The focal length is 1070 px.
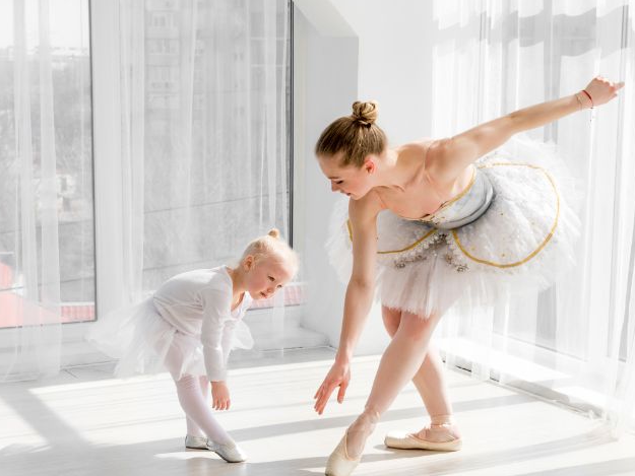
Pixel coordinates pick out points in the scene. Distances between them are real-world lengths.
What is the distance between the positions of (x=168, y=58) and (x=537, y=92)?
162 cm

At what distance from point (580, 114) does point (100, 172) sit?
2.07 m

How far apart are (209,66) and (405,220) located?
1.70 m

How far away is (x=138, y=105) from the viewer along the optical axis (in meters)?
4.60

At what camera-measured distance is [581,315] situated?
3922mm

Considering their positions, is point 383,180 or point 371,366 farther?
point 371,366

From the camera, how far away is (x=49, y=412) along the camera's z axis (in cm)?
398

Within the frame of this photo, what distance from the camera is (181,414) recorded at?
394 centimetres

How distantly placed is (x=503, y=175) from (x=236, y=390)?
1.55 meters

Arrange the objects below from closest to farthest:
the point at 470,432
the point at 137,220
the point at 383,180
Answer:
the point at 383,180 < the point at 470,432 < the point at 137,220

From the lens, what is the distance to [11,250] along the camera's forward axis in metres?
4.48

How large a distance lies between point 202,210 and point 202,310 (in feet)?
4.80

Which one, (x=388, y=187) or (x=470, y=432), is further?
(x=470, y=432)

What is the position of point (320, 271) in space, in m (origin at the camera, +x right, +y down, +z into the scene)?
(0.02, 0.16, 5.13)

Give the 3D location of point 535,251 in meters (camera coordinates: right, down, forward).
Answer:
(0.67, 0.04, 3.24)

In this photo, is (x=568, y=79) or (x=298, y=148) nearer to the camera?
(x=568, y=79)

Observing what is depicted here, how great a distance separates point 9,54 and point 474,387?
7.63ft

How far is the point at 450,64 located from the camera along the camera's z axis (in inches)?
184

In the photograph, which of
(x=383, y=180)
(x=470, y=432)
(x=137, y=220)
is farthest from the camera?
(x=137, y=220)

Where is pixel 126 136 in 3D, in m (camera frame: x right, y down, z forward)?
(-0.81, -0.43, 4.61)

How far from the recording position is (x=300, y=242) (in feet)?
17.2

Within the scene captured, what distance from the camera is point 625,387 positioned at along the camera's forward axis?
358 cm

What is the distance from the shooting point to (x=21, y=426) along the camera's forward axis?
3794 millimetres
